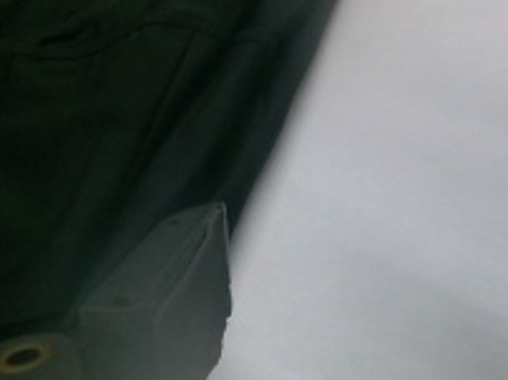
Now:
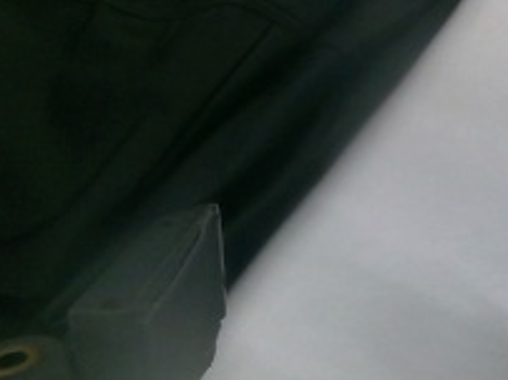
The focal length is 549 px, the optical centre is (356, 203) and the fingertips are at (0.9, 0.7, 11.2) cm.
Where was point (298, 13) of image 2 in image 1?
[213, 19]
